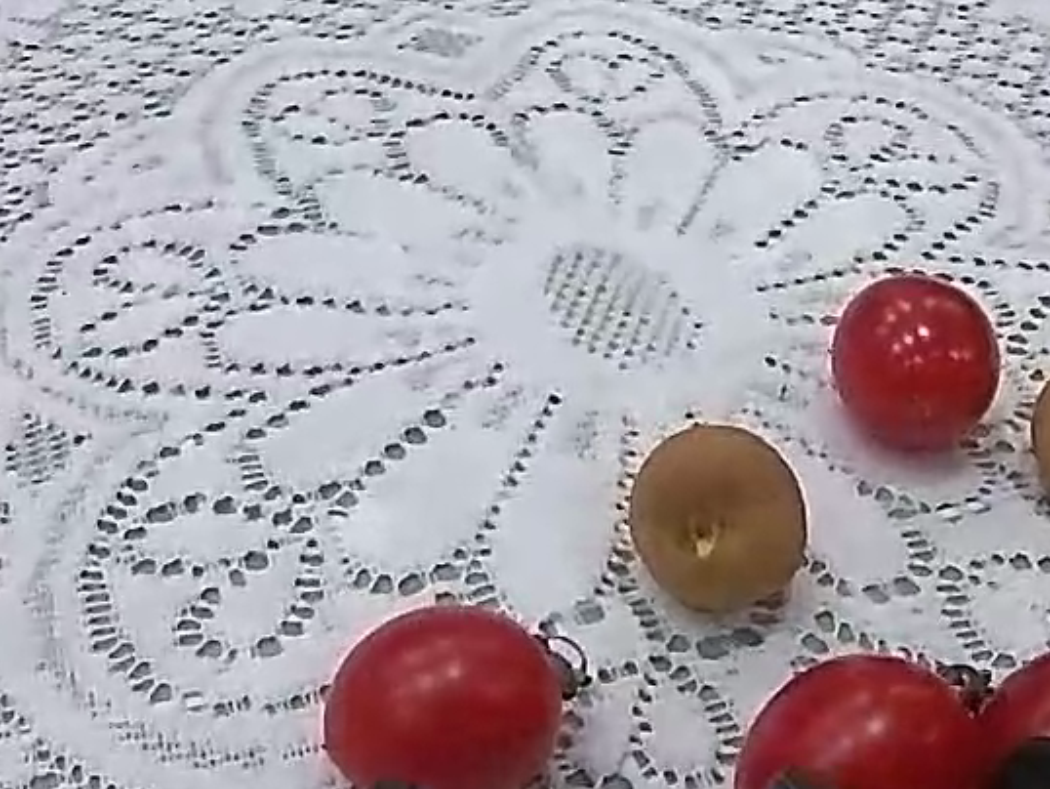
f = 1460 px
[request] Of right or left, which half of the picture contains the red cherry tomato at pixel [912, 360]?
Options: right | left
[reply] right
[request] Moving sideways, through which edge could the red cherry tomato at pixel [912, 360] leave the frame after the shorter trip: right or left?
Options: right | left
[reply] right
